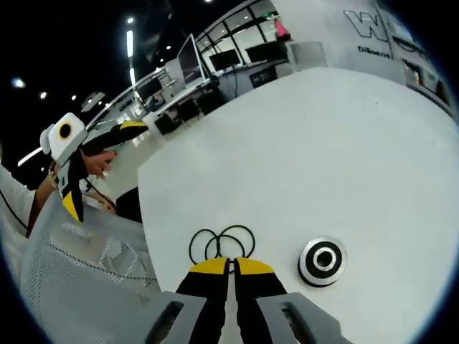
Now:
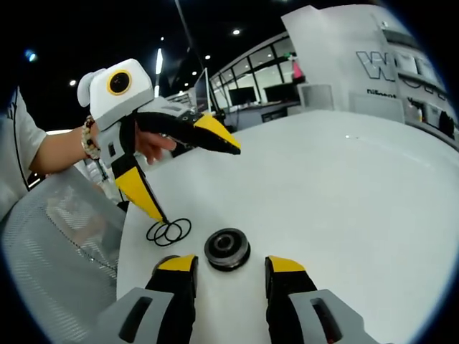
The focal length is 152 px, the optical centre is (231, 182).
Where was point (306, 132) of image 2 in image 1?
[321, 93]
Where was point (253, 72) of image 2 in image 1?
[231, 35]
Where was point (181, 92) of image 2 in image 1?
[157, 68]
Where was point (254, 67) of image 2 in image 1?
[232, 30]
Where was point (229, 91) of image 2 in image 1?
[210, 57]
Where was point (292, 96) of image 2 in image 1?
[278, 54]
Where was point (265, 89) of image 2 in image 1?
[247, 50]
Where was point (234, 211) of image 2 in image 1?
[300, 206]
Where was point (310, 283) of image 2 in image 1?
on the gripper
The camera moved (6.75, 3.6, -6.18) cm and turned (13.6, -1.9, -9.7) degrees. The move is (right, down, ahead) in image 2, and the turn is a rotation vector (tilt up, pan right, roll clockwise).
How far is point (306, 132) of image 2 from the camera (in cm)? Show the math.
In image 1: (321, 93)
Lens distortion: too large to triangulate
Depth by eye ≈ 43.8 cm
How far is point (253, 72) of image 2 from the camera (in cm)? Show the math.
In image 1: (231, 35)
Lens distortion: too large to triangulate
Depth by eye ≈ 323.4 cm
